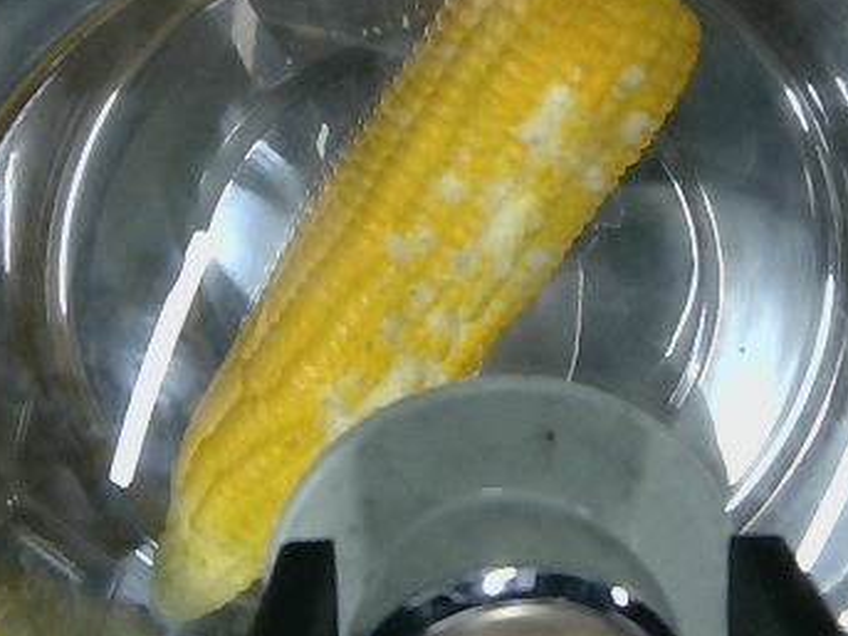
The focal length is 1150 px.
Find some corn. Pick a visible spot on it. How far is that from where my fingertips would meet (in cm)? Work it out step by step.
Where the fingertips would meet: pixel (532, 597), depth ≈ 16.0 cm
Corn: pixel (550, 65), depth ≈ 21.8 cm
Forward = object depth − fingertip depth = 21.8 − 16.0 = 5.8 cm
Right of the fingertips ≈ 0.8 cm
Down from the fingertips ≈ -8.0 cm
Straight-line distance = √(forward² + right² + down²) = √(5.8² + 0.8² + (-8.0)²) = 9.9 cm
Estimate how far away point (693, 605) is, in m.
0.157
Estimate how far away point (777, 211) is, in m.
0.270
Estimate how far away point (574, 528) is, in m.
0.146
